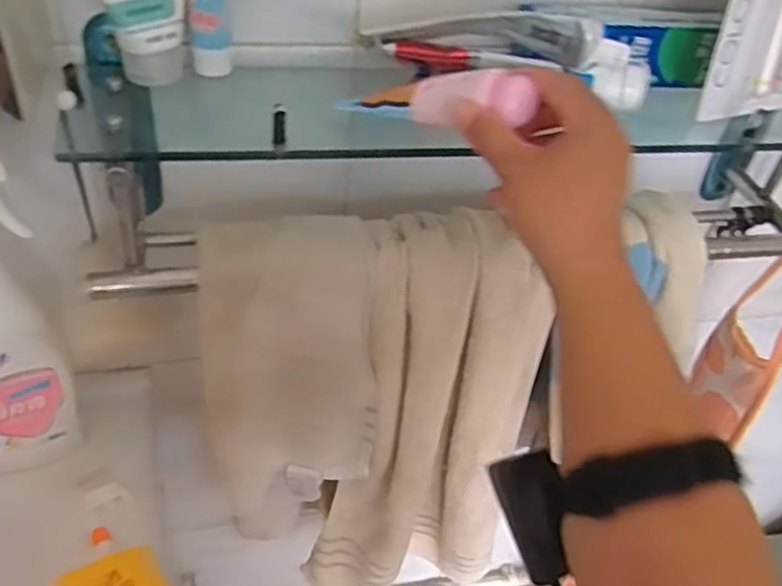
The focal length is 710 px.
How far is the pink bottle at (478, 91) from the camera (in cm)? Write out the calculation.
Edge pixels: (411, 95), (540, 99)
Real size ≈ 7.3 cm
Apparent size = √((540 - 411)² + (99 - 95)²) = 129 px
Distance from the camera = focal length · real size / apparent size = 710 · 7.3 / 129 = 40.2 cm
